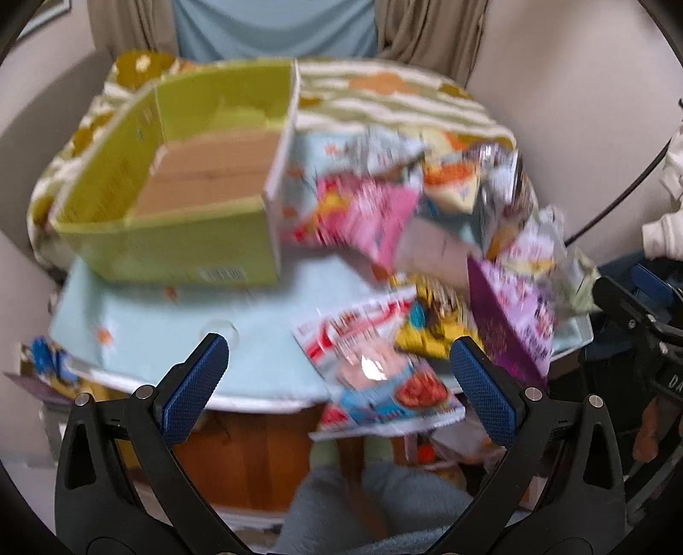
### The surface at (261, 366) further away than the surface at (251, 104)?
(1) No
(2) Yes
1

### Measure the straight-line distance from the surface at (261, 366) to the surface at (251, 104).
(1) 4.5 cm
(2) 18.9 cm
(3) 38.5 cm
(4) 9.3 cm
3

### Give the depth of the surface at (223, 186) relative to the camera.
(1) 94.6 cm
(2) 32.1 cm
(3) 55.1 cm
2

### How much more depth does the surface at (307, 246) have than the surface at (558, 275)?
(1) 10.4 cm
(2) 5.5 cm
1

